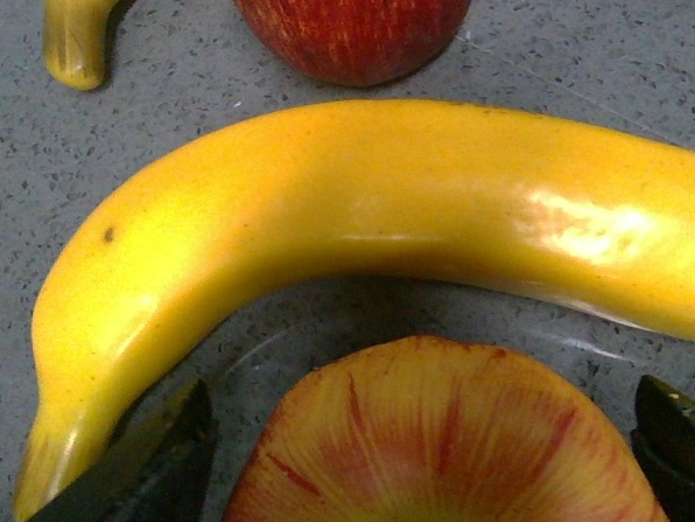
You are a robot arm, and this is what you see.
> Estimate the camera's range to the apple at (447, 483). Give it in metres. Number only.
0.068
> am i right that the spot at pixel (266, 0) is further from camera than the spot at pixel (500, 365)
yes
> At what distance from the camera does the spot at pixel (225, 86) appear? Give it in metres. Number only.
0.173
